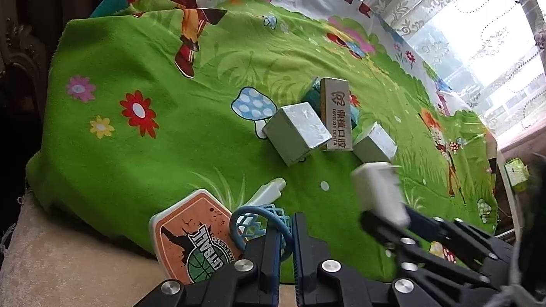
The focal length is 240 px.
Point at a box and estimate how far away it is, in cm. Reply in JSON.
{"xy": [295, 130], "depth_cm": 19.5}
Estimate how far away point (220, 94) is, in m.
0.214
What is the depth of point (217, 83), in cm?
22.2
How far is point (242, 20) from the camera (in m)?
0.274
